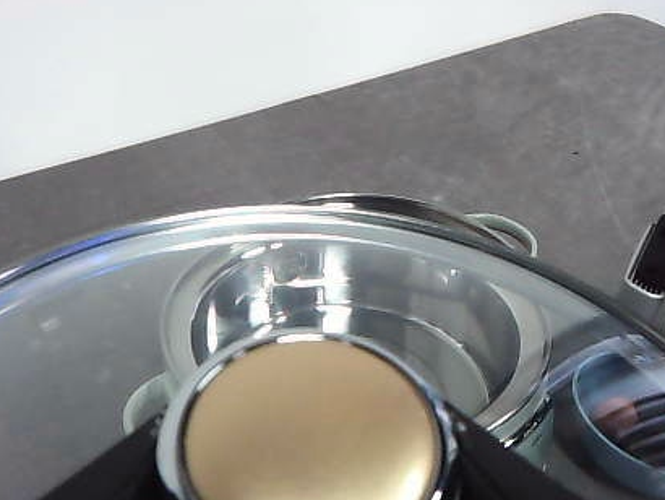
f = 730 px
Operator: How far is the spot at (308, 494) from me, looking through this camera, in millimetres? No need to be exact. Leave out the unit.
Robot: 92
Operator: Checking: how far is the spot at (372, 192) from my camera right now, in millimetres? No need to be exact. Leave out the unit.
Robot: 791
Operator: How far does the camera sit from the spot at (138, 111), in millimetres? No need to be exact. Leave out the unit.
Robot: 866
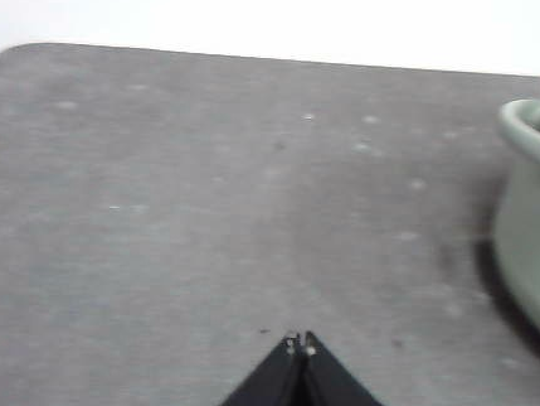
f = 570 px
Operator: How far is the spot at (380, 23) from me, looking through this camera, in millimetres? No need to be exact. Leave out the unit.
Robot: 747
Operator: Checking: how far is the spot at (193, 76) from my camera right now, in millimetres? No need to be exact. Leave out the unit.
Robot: 682
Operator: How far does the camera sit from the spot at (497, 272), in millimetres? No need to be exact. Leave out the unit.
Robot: 364
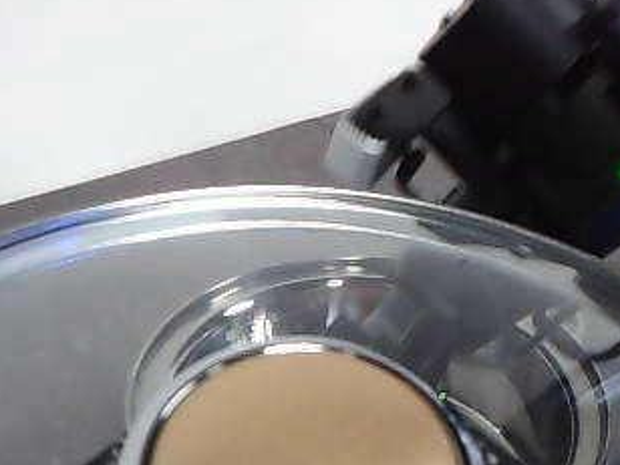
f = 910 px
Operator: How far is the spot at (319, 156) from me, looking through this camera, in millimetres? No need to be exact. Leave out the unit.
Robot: 928
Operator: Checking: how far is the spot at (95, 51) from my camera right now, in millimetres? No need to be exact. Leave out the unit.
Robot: 843
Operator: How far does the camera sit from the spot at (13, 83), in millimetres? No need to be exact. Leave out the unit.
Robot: 820
